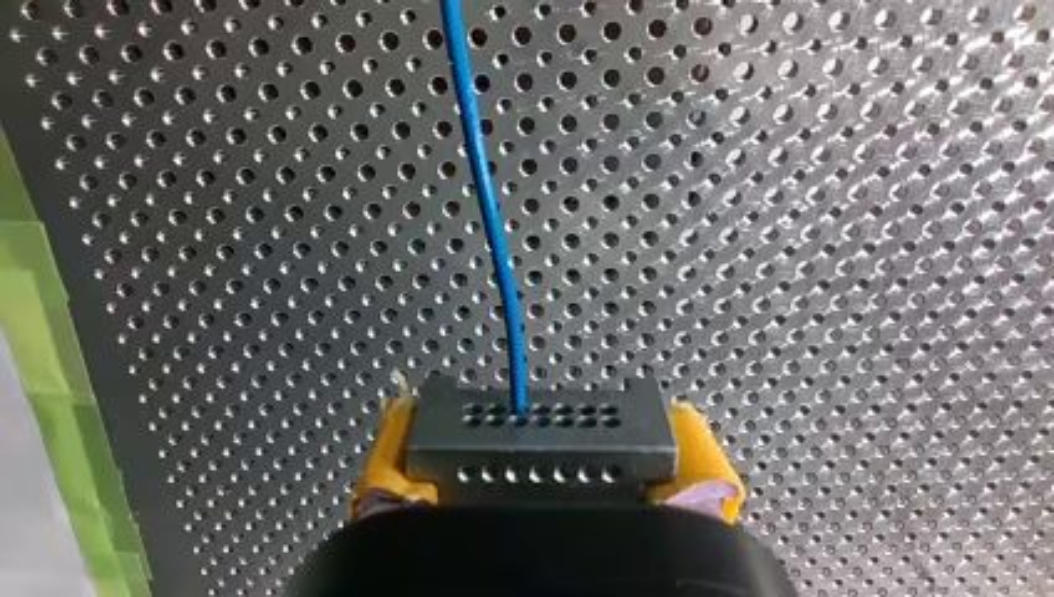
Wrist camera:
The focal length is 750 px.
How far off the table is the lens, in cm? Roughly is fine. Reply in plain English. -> It's 36 cm up.
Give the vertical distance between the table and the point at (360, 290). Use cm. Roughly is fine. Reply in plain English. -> Its height is 0 cm.
